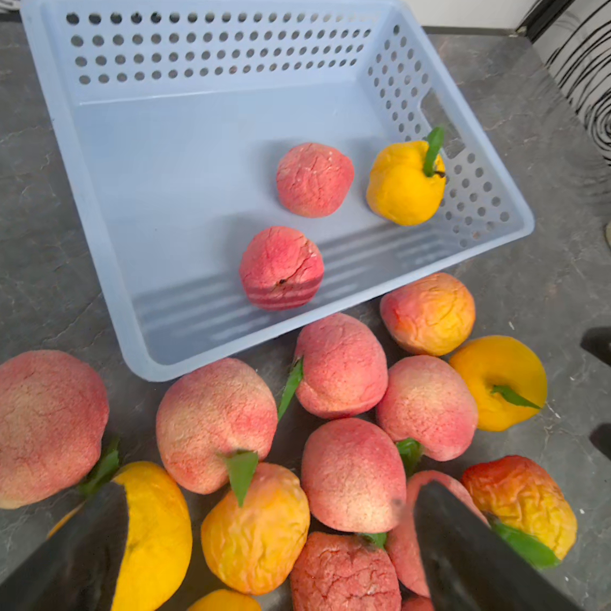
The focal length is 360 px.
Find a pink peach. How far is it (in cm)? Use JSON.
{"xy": [342, 386], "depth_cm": 23.5}
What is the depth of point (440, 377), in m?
0.251
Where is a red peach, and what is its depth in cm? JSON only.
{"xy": [31, 451], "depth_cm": 17.5}
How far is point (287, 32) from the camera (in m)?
0.334
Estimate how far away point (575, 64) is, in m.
0.596
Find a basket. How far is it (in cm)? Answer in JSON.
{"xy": [188, 84], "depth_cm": 33.6}
